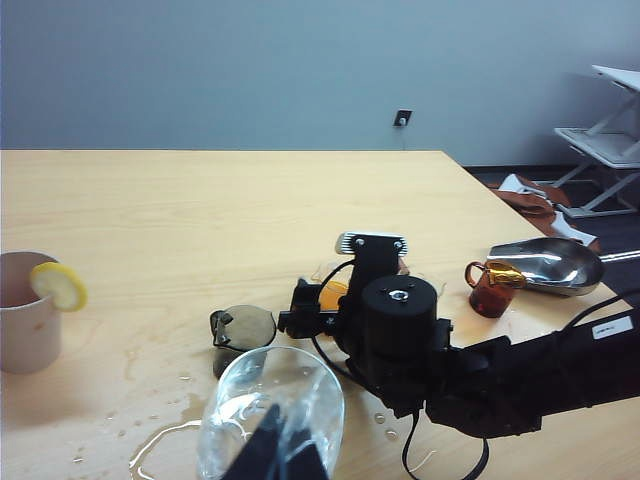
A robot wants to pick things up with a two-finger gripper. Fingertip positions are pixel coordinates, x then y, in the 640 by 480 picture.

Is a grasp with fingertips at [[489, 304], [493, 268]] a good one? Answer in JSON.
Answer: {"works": true}

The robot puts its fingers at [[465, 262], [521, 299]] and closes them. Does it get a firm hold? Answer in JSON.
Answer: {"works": true}

